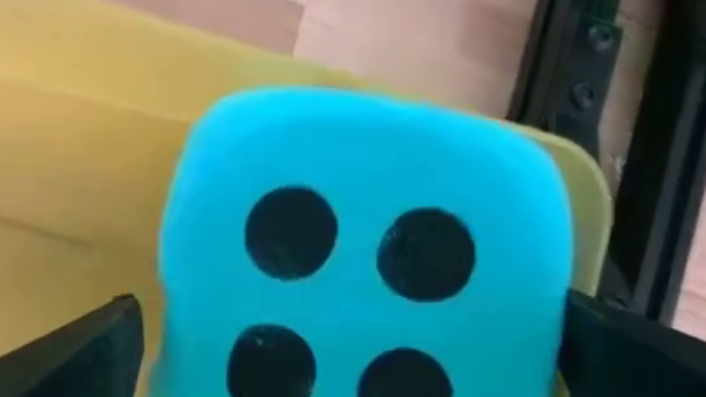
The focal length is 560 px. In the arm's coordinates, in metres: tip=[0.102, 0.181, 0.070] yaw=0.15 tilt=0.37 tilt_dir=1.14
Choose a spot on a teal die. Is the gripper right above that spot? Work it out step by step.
Teal die: pixel (361, 306)
Where the gripper would land: (365, 325)
Offset right in the picture ≈ 0.000 m
Offset up in the picture ≈ 0.004 m
Picture right, in the arm's axes = (cos(yaw), sin(yaw)) = (cos(0.15), sin(0.15)) = (0.989, 0.149)
Picture up, in the arm's axes = (-sin(yaw), cos(yaw)) = (-0.149, 0.989)
Move = offset right × picture right + offset up × picture up = 0.000 × (0.989, 0.149) + 0.004 × (-0.149, 0.989) = (-0.001, 0.004) m
Goal = tip + move = (0.102, 0.181) + (-0.001, 0.004) = (0.101, 0.185) m
Distance to move = √((-0.001)² + 0.004²) = 0.004 m
Lined up (within 0.02 m)? 0.004 < 0.02, so yes
